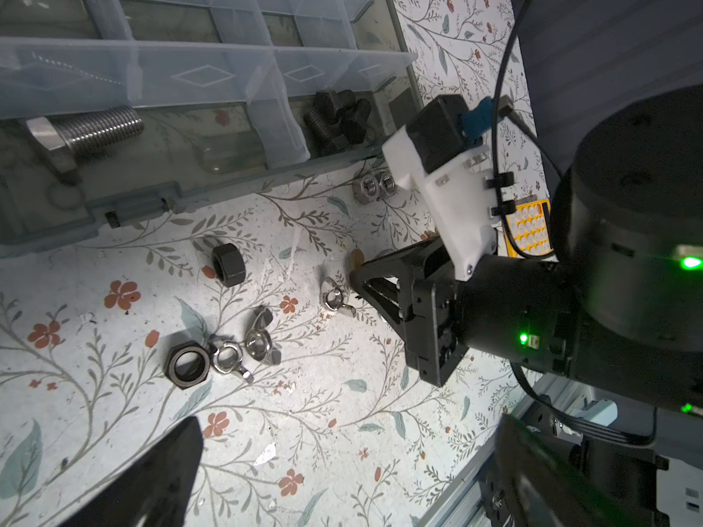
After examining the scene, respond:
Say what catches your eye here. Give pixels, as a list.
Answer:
- organiser case [132, 207]

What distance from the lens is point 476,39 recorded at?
0.45 meters

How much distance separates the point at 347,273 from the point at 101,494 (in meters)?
0.21

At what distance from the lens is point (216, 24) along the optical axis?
21.5cm

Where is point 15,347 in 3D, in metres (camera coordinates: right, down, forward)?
(-0.166, 0.039, 0.144)

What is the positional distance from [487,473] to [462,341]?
10.67 inches

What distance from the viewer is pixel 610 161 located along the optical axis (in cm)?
10.1

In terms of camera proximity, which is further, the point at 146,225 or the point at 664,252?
the point at 146,225

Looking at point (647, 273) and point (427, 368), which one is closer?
point (647, 273)

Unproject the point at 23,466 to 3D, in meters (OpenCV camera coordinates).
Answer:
(-0.160, 0.093, 0.142)

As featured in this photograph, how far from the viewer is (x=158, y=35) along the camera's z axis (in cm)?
19.4

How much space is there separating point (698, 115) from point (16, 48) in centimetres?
24.5

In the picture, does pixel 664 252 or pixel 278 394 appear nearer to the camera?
pixel 664 252

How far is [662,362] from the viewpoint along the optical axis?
0.13 metres

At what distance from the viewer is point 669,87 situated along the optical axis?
17.58 inches

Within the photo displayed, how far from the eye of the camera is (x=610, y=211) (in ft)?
0.31

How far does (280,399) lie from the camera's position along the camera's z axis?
222mm

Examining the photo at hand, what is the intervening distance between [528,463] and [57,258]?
224mm
